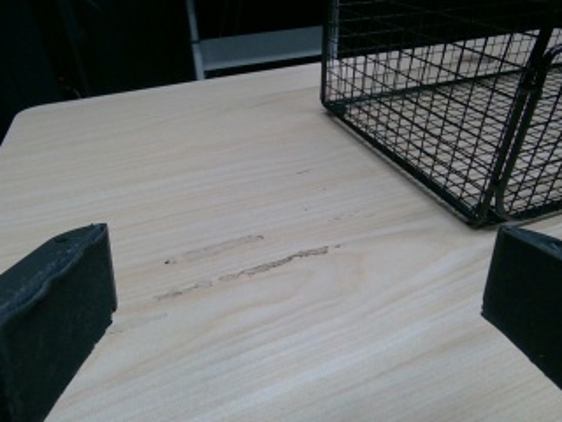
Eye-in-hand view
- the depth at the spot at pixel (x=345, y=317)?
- Roughly 18.2 centimeters
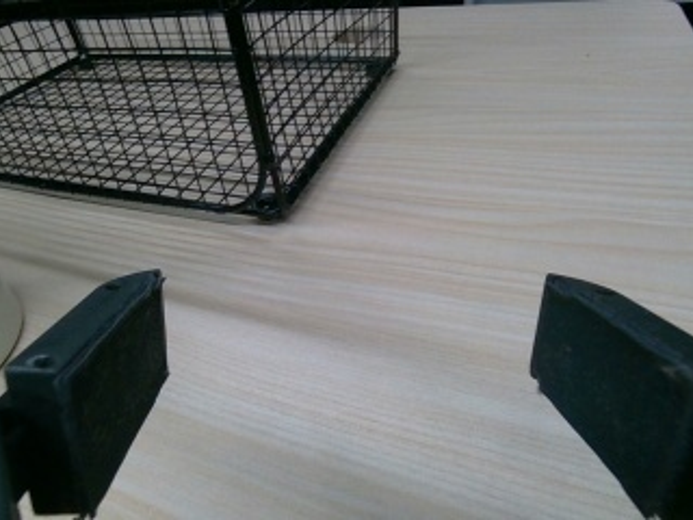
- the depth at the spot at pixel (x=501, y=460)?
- Roughly 13.6 centimeters
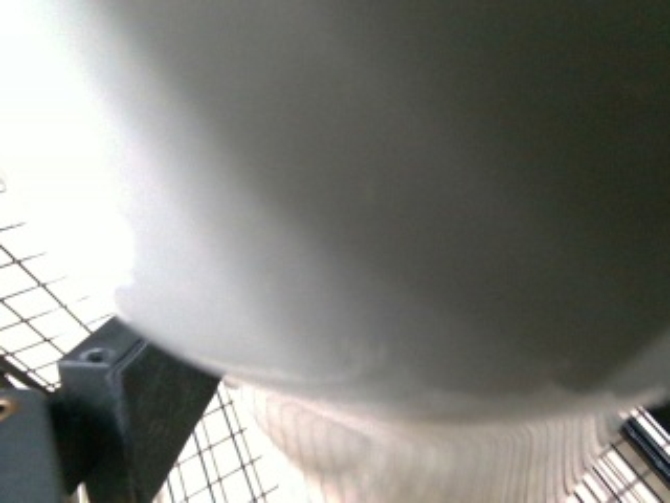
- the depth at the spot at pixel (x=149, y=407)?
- Roughly 6.9 centimeters
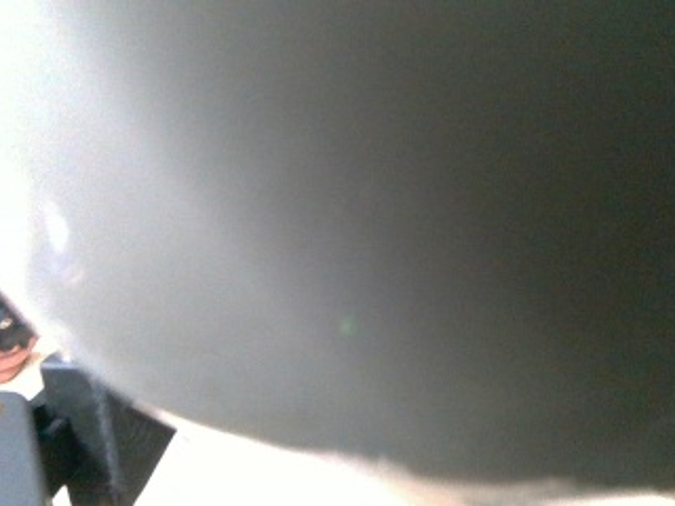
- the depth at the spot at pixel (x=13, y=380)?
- Roughly 37.8 centimeters
